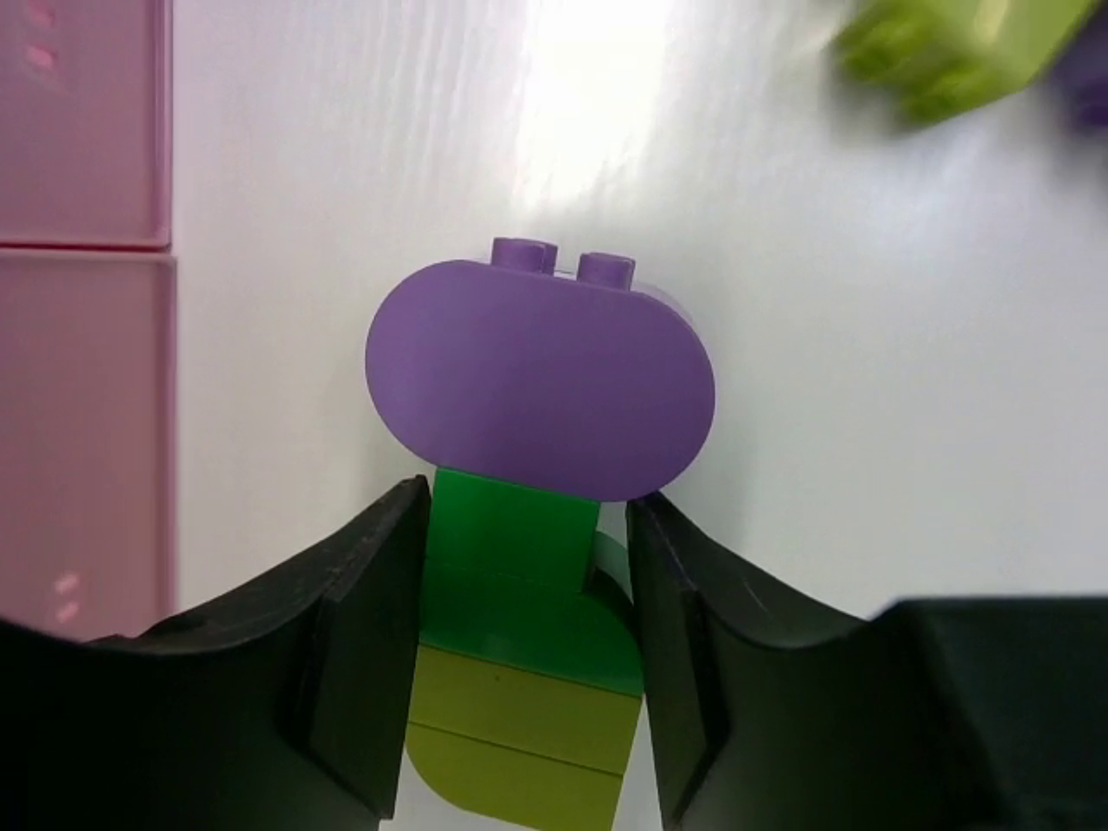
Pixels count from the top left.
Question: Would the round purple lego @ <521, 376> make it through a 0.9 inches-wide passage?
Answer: No

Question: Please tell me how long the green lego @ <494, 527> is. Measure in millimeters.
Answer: 30 millimeters

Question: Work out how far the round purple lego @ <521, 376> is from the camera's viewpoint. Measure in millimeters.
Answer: 117 millimeters

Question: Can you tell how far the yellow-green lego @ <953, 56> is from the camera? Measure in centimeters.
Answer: 12.3 centimeters

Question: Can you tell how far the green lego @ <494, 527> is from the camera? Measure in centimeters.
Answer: 12.6 centimeters

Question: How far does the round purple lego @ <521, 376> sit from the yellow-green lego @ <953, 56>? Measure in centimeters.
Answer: 9.9 centimeters

